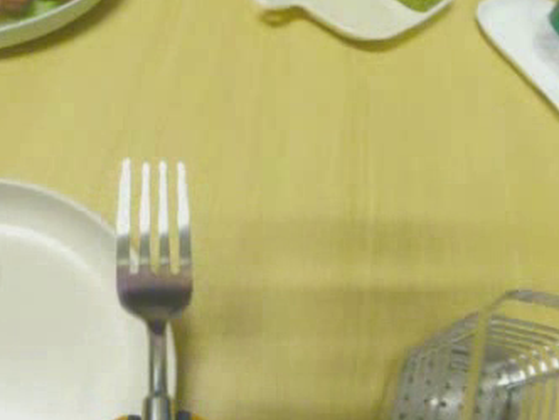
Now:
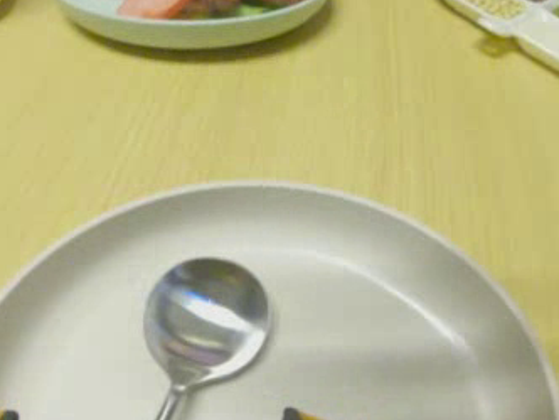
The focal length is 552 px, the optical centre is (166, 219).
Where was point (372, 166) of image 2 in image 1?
[106, 150]
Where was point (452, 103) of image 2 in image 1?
[205, 83]
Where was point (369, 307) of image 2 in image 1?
[65, 274]
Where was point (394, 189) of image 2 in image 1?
[119, 171]
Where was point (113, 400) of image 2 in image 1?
out of view
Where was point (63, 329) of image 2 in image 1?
out of view
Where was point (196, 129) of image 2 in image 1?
out of view
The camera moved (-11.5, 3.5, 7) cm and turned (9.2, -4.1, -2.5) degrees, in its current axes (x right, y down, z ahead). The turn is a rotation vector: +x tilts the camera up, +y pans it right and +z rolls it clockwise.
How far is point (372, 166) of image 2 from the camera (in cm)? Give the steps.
In image 1: (106, 150)
Lens distortion: too large to triangulate
Estimated depth ≈ 26.3 cm
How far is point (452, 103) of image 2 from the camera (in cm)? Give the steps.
In image 1: (205, 83)
Lens distortion: too large to triangulate
Estimated depth ≈ 28.9 cm
